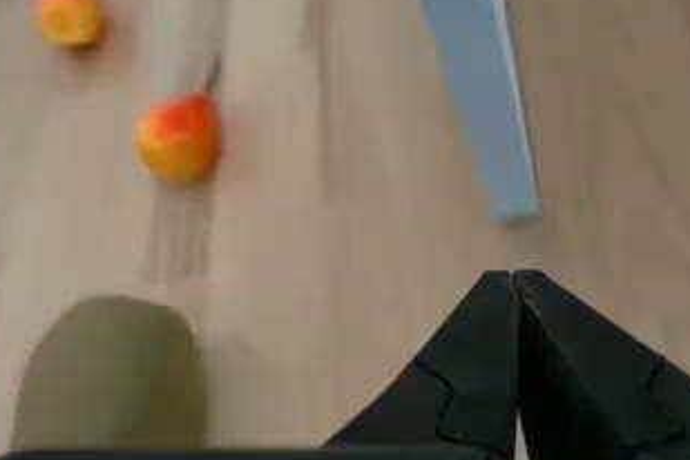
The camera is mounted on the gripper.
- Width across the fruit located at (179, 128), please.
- roughly 0.030 m
